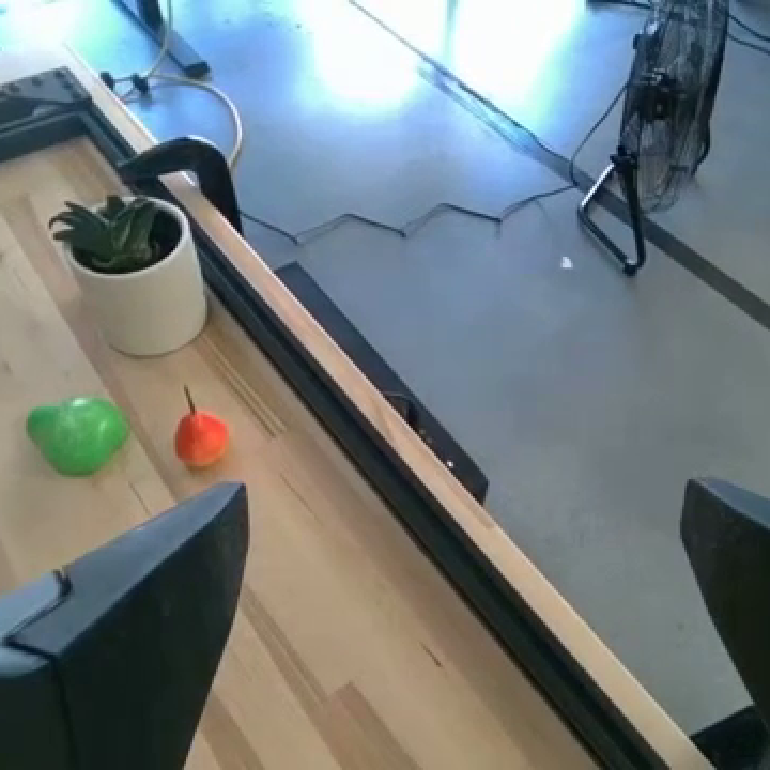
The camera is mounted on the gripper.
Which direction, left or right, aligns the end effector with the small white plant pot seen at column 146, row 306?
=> The small white plant pot seen at column 146, row 306? left.
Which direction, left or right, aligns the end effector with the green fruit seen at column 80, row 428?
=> The green fruit seen at column 80, row 428? left.
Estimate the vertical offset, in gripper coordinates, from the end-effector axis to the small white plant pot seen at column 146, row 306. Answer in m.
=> Shift 0.049 m down.
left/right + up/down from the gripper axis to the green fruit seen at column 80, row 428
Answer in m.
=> The gripper should go 0.205 m left and 0.110 m down.
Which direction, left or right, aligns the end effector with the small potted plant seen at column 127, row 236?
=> The small potted plant seen at column 127, row 236? left.
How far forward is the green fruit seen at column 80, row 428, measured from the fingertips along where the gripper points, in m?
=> 0.271 m ahead.
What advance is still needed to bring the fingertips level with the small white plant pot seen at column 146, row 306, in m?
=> Around 0.321 m to go.
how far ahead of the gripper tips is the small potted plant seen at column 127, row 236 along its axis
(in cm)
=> Approx. 33.0 cm.
